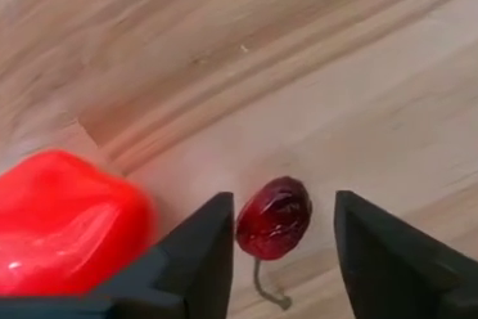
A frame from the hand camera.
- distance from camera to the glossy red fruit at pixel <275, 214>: 11 centimetres.
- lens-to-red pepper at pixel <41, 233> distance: 9 centimetres.
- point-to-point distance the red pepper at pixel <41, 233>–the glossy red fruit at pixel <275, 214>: 6 centimetres.
